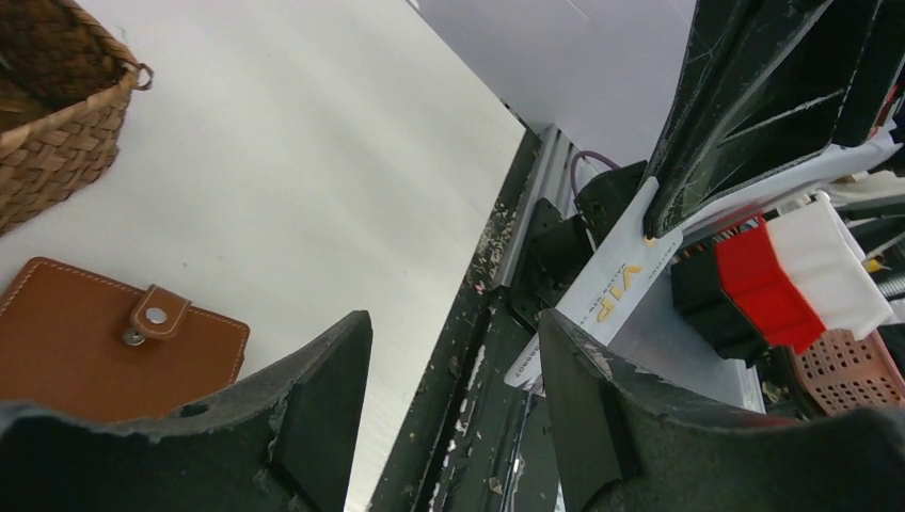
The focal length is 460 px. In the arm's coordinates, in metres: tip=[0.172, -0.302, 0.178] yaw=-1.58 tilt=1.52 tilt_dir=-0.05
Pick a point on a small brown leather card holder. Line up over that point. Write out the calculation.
Small brown leather card holder: at (114, 352)
Where the gripper would land: (269, 432)
Error right in the picture ≈ -0.085 m
Error up in the picture ≈ 0.019 m
Picture right, in the arm's axes = (cos(yaw), sin(yaw)) = (cos(-1.58), sin(-1.58)) = (-0.009, -1.000)
Picture up, in the arm's axes = (-sin(yaw), cos(yaw)) = (1.000, -0.009)
Move = error right · picture right + error up · picture up = -0.085 · (-0.009, -1.000) + 0.019 · (1.000, -0.009) = (0.020, 0.085) m
Goal = tip + move = (0.172, -0.302) + (0.020, 0.085) = (0.192, -0.217) m
Distance to move = √(0.020² + 0.085²) = 0.087 m
Already lined up (within 0.02 m)? 0.087 ≥ 0.02, so no
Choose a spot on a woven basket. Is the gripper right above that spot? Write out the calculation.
Woven basket: at (70, 69)
Where the gripper would land: (269, 432)
Error right in the picture ≈ -0.153 m
Error up in the picture ≈ 0.142 m
Picture right, in the arm's axes = (cos(yaw), sin(yaw)) = (cos(-1.58), sin(-1.58)) = (-0.009, -1.000)
Picture up, in the arm's axes = (-sin(yaw), cos(yaw)) = (1.000, -0.009)
Move = error right · picture right + error up · picture up = -0.153 · (-0.009, -1.000) + 0.142 · (1.000, -0.009) = (0.143, 0.152) m
Goal = tip + move = (0.172, -0.302) + (0.143, 0.152) = (0.315, -0.150) m
Distance to move = √(0.143² + 0.152²) = 0.209 m
Lined up (within 0.02 m)? 0.209 ≥ 0.02, so no
